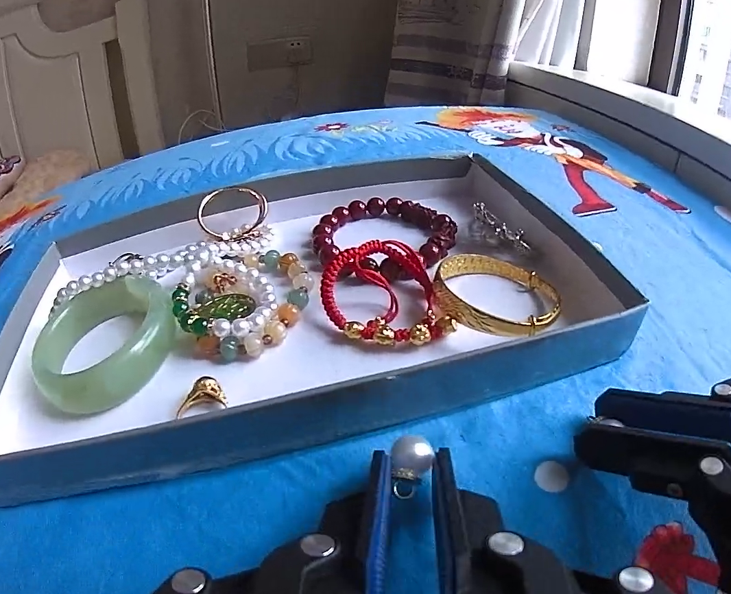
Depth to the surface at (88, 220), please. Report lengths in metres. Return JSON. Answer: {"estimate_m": 0.323}
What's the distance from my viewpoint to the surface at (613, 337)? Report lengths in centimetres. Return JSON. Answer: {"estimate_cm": 14.5}
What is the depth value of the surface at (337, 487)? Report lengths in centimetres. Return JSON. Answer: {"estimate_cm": 12.6}
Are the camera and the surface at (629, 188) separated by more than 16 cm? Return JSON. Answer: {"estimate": true}
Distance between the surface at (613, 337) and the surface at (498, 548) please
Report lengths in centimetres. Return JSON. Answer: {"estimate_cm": 11.3}
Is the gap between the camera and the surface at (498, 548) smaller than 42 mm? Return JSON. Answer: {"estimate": false}
